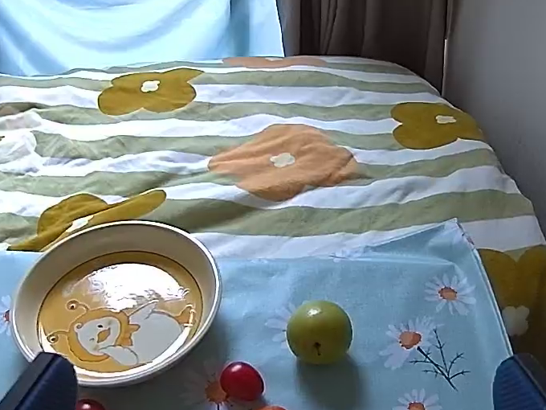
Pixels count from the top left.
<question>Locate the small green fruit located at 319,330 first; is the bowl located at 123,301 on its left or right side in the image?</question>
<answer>Left.</answer>
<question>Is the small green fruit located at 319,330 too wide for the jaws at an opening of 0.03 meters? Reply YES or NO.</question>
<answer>YES.</answer>
